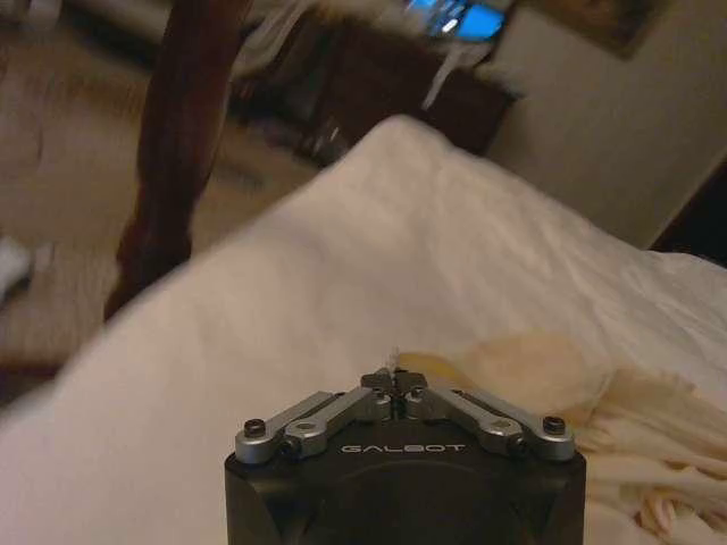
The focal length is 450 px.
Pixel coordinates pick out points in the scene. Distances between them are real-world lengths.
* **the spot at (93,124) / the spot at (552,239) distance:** 204.0cm
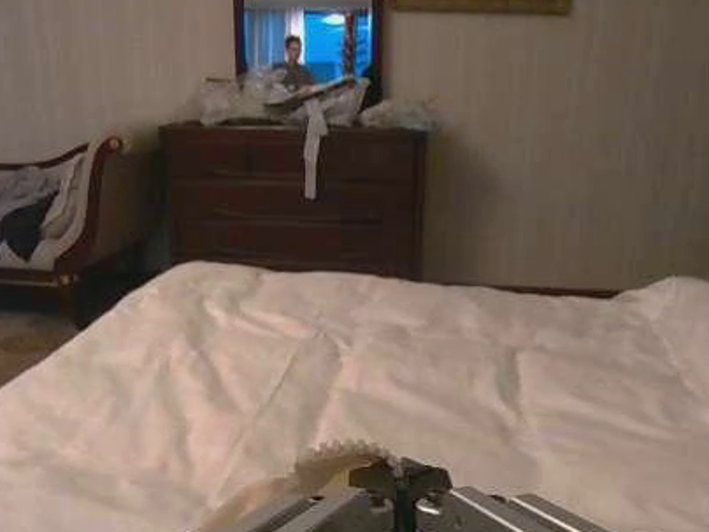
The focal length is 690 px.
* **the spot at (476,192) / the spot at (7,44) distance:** 251.5cm
